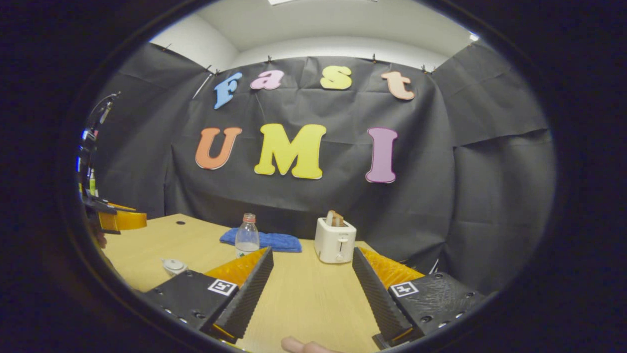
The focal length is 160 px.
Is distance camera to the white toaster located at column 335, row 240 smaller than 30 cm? No
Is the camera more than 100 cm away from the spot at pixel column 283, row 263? No
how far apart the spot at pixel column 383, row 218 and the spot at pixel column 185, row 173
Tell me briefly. Roughly 128.0 cm.
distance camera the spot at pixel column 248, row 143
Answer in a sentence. It's about 86.4 cm away.
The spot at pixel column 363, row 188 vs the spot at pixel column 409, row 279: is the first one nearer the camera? No
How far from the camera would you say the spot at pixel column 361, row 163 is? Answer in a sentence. That's 73.5 cm.
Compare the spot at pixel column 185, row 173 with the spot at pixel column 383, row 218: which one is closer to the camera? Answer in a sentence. The spot at pixel column 383, row 218 is the nearer one.
